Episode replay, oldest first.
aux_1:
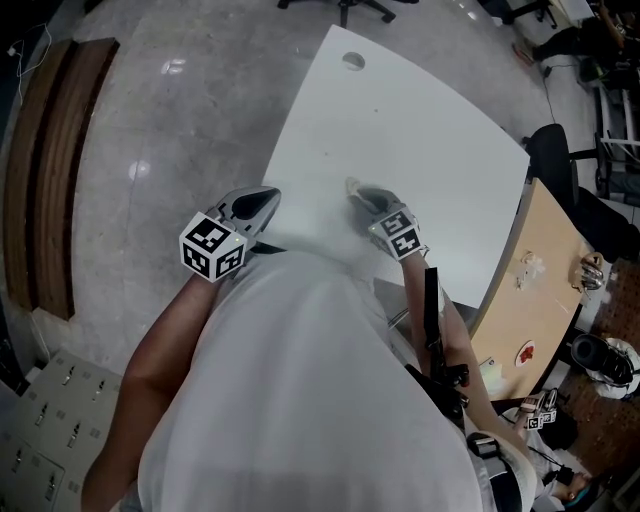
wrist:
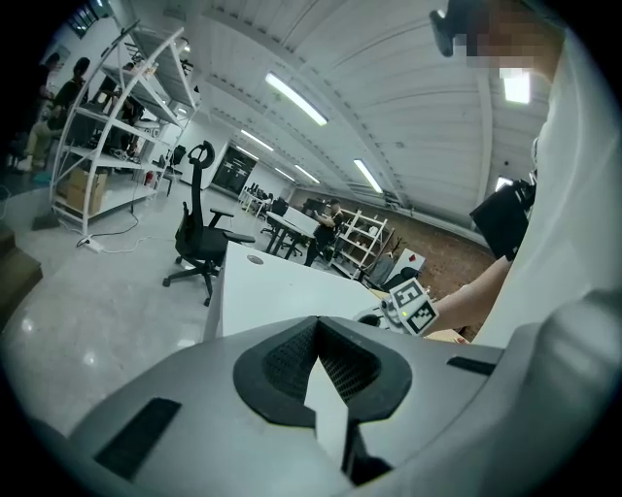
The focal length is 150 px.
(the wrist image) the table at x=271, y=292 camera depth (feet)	1.1
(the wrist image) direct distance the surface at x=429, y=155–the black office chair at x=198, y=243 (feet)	10.6
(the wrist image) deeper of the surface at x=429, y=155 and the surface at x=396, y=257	surface at x=396, y=257
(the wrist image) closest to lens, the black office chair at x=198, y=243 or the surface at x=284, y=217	black office chair at x=198, y=243
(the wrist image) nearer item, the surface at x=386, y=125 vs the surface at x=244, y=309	surface at x=244, y=309
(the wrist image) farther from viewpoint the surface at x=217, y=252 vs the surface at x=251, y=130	surface at x=251, y=130
